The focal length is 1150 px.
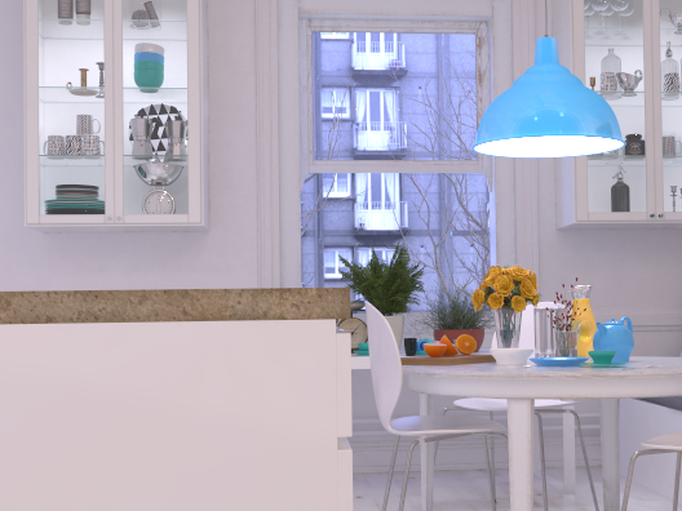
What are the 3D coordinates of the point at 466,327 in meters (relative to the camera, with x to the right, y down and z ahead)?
(0.57, 0.33, 5.17)

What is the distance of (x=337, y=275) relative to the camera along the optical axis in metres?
9.25

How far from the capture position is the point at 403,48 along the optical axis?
20.1 ft

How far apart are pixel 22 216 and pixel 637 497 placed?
129 inches

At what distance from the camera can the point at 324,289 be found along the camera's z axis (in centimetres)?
162

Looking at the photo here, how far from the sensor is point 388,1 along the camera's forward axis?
6.02 meters

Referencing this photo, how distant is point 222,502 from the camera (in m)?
1.60

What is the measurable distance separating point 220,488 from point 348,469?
18 cm

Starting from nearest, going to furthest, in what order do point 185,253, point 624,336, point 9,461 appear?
point 9,461 → point 624,336 → point 185,253

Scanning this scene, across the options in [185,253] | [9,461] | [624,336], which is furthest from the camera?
[185,253]

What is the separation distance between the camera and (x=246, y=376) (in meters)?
1.61

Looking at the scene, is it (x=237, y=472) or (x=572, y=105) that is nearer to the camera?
(x=237, y=472)

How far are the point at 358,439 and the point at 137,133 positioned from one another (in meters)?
1.88

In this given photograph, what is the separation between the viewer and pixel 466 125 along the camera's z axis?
612 centimetres

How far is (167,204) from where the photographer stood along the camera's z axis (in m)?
5.49

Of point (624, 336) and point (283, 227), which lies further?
point (283, 227)

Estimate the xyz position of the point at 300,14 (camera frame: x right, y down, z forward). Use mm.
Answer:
(-208, -1253, 6019)

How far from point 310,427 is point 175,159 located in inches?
158

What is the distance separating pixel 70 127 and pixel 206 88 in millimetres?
700

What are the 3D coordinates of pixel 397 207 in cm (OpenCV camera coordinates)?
(46, -39, 929)

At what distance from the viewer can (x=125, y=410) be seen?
1604 millimetres

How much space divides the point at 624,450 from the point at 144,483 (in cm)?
420

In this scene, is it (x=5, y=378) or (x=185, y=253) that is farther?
(x=185, y=253)
